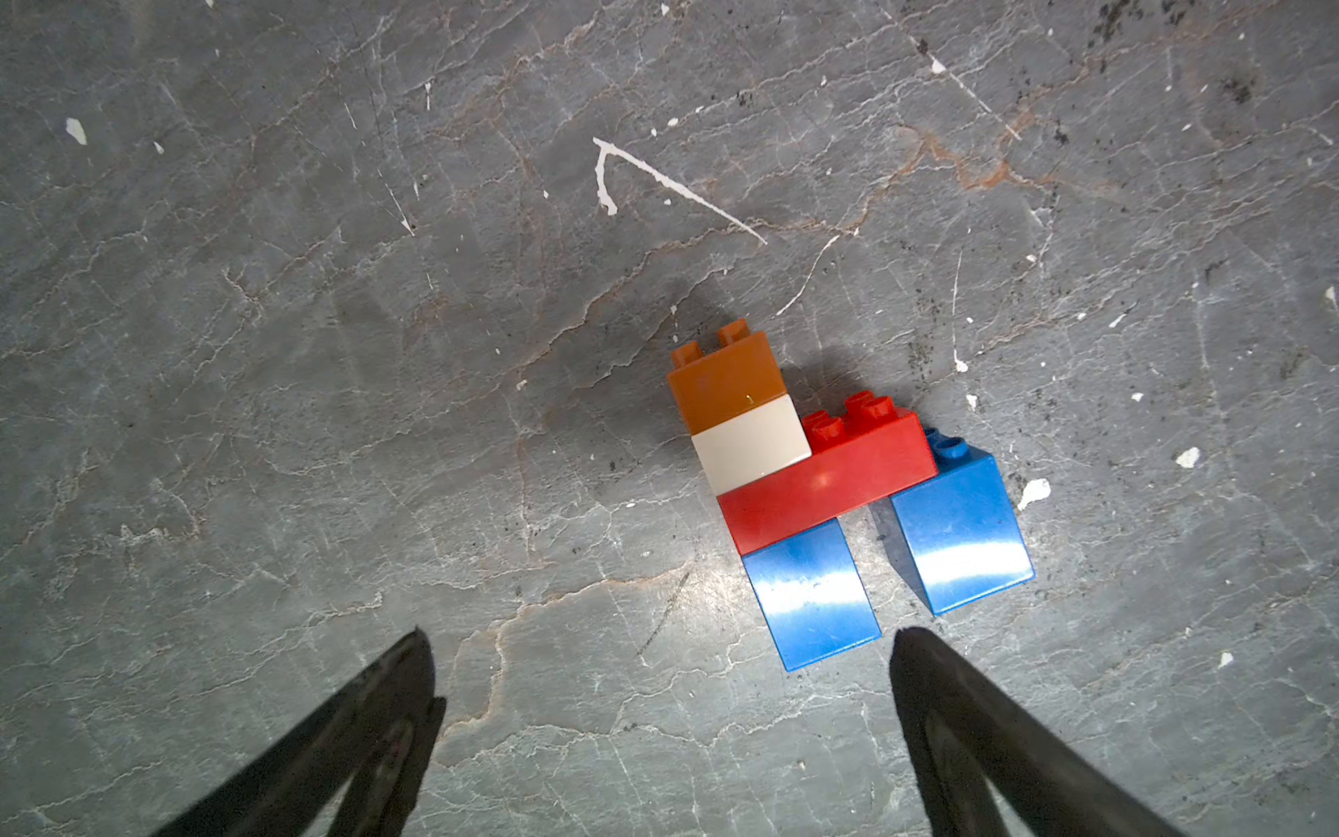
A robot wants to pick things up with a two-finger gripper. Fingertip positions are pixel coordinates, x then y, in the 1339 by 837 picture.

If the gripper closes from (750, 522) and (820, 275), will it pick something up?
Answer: No

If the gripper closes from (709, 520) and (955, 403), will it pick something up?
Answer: Yes

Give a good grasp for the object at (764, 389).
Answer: [[723, 587], [895, 378]]

